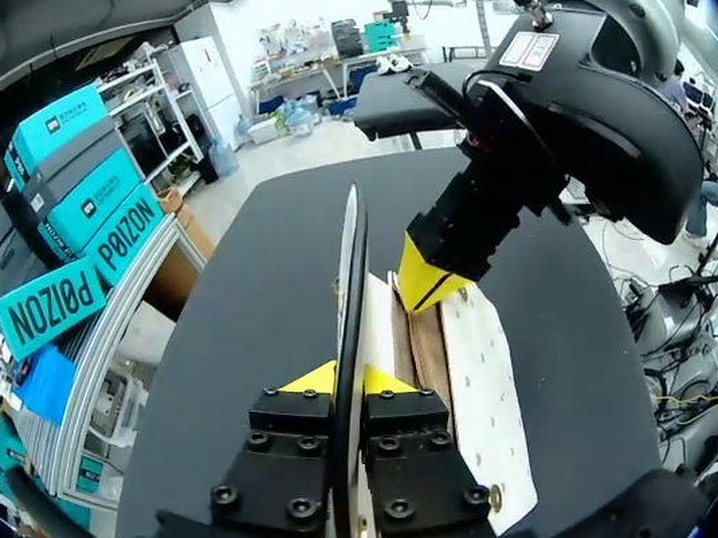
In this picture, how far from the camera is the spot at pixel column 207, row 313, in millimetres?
435
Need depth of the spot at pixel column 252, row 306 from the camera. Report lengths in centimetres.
42.3
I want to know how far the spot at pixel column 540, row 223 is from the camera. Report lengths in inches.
15.8
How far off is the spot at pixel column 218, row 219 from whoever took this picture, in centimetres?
253.3
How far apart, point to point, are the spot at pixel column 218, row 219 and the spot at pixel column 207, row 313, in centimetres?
244.8
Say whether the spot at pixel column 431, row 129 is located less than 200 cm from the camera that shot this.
yes
